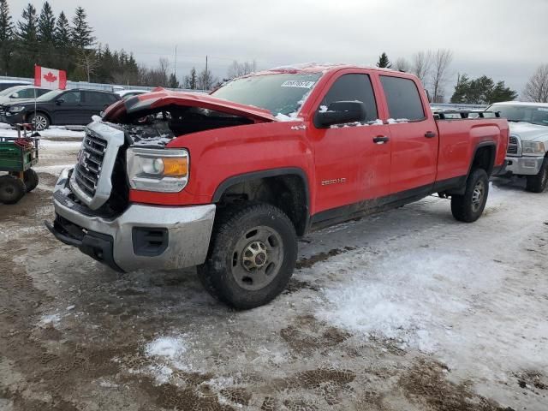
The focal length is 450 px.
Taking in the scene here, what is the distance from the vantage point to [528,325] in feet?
11.5

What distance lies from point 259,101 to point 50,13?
78.4 metres

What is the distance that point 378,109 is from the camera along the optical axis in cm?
464

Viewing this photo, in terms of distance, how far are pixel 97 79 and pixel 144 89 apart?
106 ft

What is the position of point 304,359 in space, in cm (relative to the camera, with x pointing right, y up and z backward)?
(20, -101, -294)

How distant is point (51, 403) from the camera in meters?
2.44

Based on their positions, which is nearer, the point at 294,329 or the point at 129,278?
the point at 294,329

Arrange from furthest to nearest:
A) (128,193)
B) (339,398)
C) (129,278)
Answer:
(129,278)
(128,193)
(339,398)

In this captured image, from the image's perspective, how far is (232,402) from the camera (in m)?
2.50

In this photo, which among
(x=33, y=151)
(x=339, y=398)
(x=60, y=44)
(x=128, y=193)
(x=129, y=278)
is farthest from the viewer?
(x=60, y=44)

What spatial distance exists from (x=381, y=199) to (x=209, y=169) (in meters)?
2.31

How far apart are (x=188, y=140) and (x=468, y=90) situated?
5928cm

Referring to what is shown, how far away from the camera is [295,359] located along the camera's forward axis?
2.94 m

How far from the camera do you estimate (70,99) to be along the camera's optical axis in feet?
53.7

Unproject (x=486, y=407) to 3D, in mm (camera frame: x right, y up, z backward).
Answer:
(1212, -1149, -2553)

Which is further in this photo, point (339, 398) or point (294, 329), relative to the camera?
point (294, 329)

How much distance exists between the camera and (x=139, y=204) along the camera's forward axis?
119 inches

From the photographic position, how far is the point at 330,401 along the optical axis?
2.55 meters

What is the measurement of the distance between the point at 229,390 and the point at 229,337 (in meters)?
0.58

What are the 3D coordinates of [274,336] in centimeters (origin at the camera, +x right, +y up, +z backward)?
(0, -93, -321)

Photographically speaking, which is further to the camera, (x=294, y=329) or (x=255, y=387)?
(x=294, y=329)

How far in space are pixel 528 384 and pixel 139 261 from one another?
8.54ft

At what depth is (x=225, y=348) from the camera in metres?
3.02
